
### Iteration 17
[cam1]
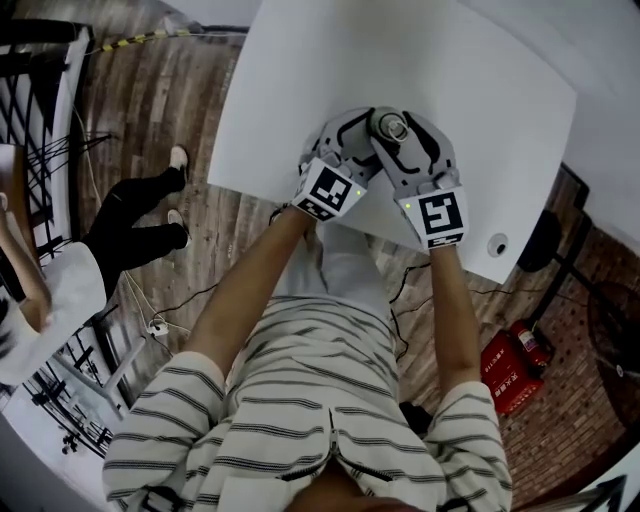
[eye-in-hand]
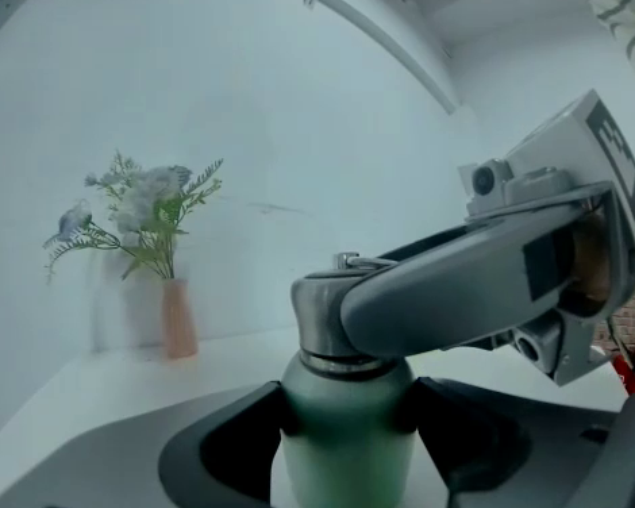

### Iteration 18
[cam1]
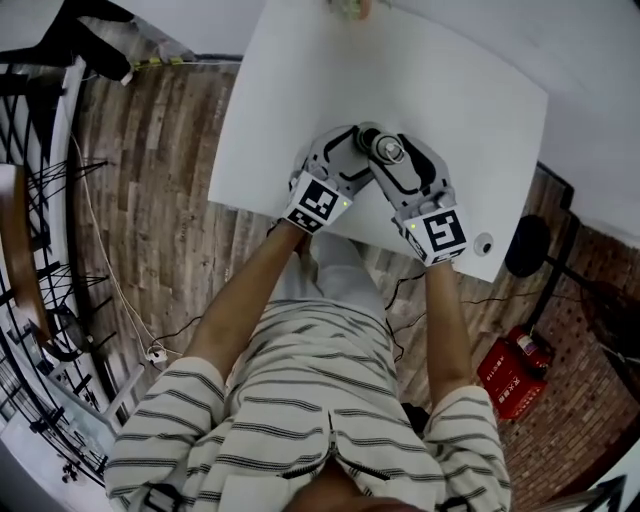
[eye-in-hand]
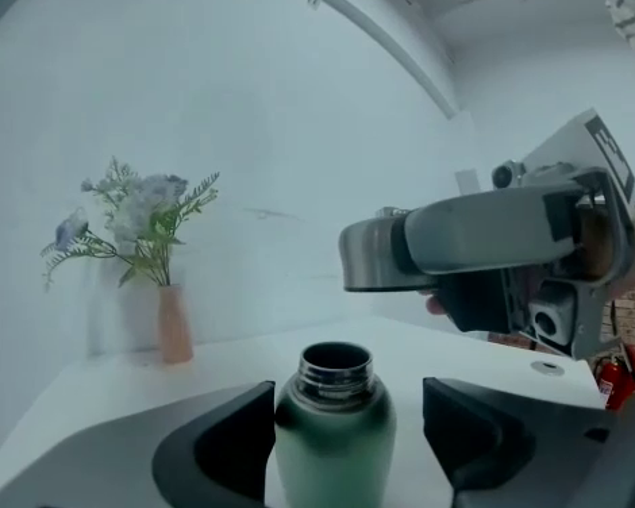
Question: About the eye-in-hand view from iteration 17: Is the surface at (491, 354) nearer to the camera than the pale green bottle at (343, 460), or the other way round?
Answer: pale green bottle at (343, 460)

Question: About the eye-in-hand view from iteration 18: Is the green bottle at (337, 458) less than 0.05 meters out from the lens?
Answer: nope

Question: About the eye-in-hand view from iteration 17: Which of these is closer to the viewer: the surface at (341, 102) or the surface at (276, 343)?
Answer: surface at (276, 343)

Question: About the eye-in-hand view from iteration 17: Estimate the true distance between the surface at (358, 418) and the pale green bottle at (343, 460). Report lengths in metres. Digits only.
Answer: 0.03

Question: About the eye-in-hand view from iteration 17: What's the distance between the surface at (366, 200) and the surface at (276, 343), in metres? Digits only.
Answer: 0.51

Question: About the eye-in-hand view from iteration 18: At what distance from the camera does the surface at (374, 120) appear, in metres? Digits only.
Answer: 0.73

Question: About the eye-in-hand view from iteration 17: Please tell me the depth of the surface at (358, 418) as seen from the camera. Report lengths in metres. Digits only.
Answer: 0.07

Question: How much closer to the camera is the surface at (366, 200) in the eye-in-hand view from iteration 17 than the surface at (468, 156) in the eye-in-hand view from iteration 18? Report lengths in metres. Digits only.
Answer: 0.54

